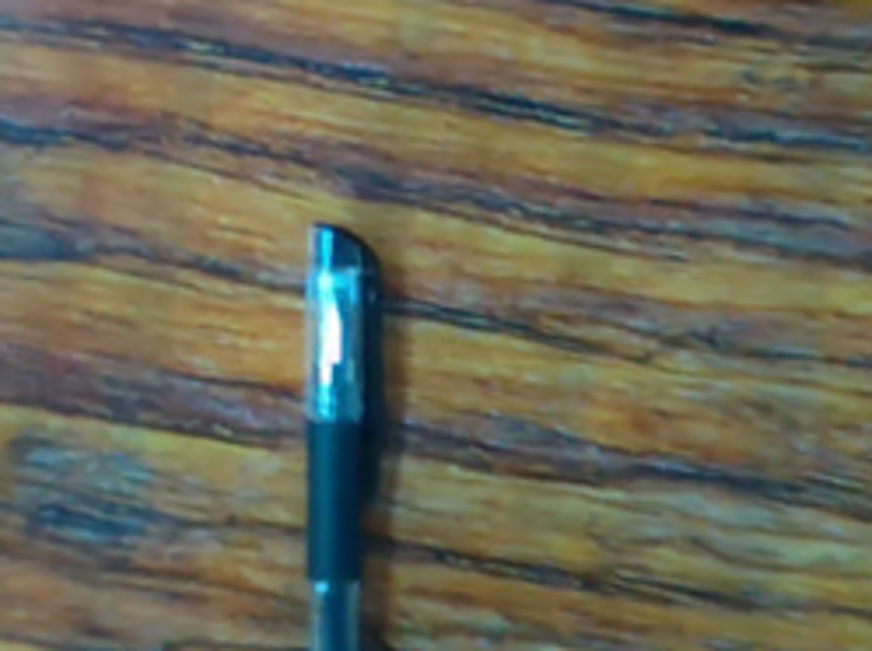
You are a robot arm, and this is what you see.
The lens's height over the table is 29.6 cm.
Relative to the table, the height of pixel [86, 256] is 0.0 cm.
